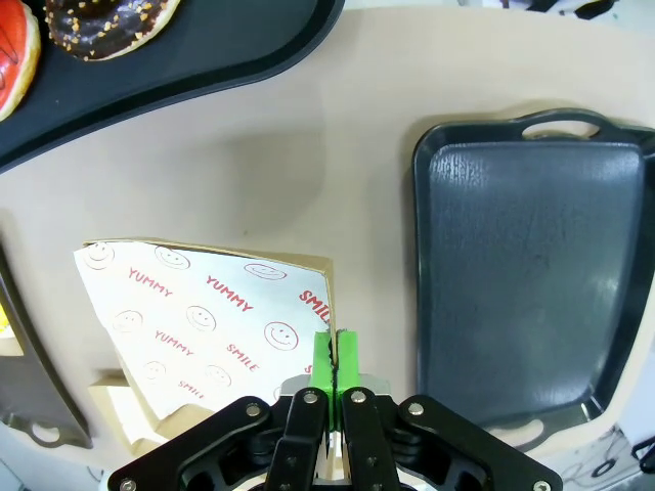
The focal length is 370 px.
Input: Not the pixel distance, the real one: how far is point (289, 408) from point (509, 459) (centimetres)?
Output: 6.1
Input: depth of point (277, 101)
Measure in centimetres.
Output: 27.5
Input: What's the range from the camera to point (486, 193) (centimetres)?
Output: 30.2
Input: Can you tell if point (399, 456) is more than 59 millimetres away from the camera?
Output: yes
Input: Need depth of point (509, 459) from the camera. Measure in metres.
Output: 0.072
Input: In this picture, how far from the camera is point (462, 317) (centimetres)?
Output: 34.9
